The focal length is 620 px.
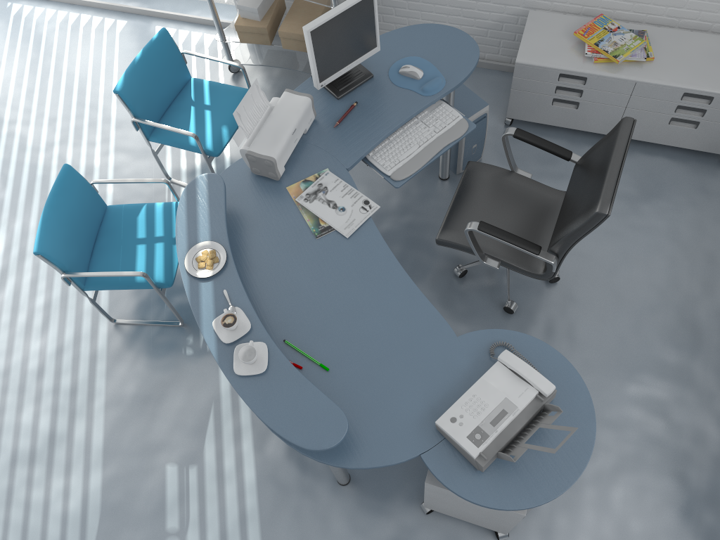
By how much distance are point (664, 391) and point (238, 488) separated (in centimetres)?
199

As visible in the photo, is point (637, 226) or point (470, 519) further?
point (637, 226)

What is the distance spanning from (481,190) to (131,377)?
1949mm

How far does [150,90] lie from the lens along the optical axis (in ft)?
10.8

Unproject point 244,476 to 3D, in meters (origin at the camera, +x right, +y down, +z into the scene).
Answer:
(-0.52, 0.94, 2.83)

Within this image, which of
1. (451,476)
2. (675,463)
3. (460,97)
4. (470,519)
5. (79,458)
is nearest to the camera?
(451,476)

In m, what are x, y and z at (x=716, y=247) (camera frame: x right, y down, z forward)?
(1.83, -0.11, 3.20)

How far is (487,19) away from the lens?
3674 millimetres

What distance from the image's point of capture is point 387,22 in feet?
12.9

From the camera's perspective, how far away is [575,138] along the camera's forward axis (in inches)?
142

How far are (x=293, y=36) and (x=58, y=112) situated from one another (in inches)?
65.8

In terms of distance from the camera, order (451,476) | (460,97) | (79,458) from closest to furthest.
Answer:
(451,476) → (79,458) → (460,97)

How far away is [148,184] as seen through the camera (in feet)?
12.2

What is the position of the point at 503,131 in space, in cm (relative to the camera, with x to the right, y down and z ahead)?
(85, -82, 369)

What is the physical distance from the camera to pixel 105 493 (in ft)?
9.32

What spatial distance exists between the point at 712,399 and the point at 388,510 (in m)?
1.55

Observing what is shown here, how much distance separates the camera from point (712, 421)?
9.11 ft

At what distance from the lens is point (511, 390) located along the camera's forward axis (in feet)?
6.81

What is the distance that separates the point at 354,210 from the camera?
8.41 feet

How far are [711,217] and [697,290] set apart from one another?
46 centimetres

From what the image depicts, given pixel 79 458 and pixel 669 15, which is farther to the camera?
pixel 669 15

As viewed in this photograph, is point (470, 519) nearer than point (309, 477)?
Yes

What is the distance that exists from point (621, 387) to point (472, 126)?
1.38m
